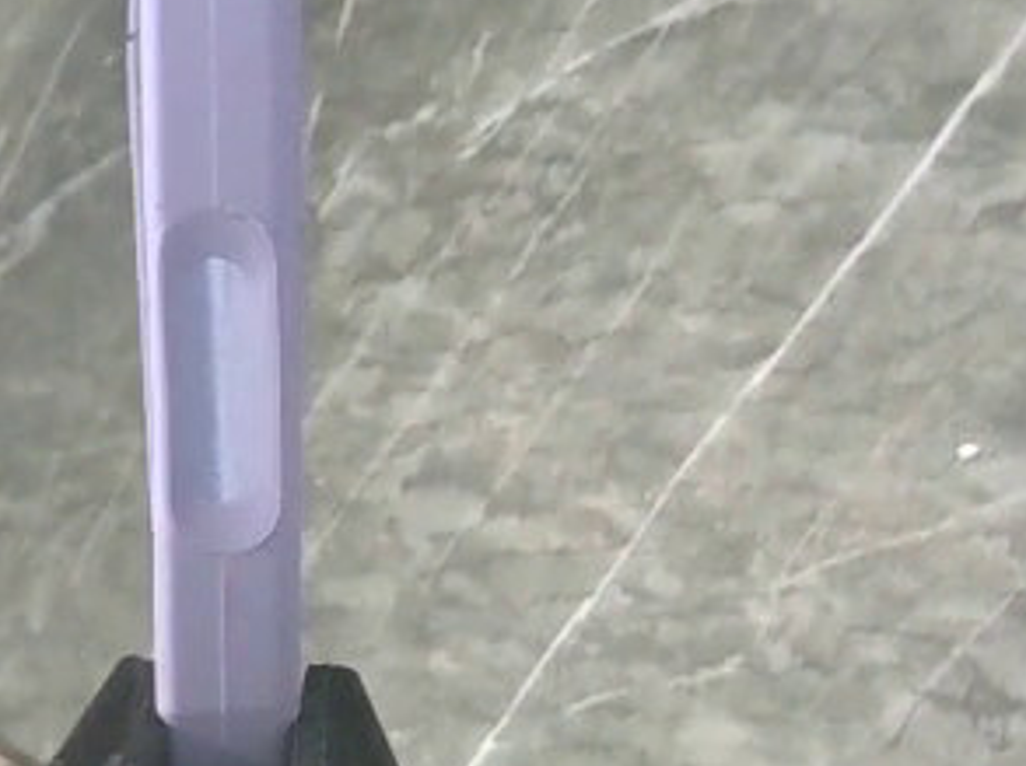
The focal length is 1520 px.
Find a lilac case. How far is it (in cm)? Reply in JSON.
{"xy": [229, 190], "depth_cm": 11.8}
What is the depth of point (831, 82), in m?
0.353
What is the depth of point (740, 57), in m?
0.369
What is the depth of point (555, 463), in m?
0.382
